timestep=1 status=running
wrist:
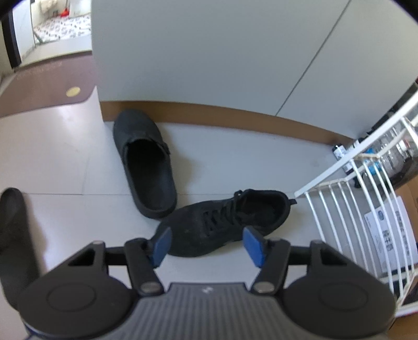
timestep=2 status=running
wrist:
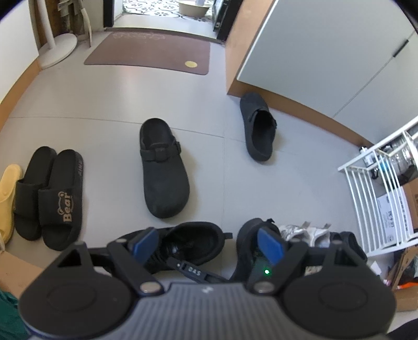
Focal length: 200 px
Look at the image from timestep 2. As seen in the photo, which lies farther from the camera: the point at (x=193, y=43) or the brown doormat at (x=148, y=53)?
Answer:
I think the point at (x=193, y=43).
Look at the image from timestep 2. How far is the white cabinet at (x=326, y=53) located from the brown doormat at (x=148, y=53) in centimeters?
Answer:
About 73 cm, straight-line.
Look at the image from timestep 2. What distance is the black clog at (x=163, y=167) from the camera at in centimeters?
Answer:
That's 44 cm.
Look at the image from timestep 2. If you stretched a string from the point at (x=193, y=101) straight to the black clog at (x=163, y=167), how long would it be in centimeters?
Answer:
About 33 cm, straight-line.
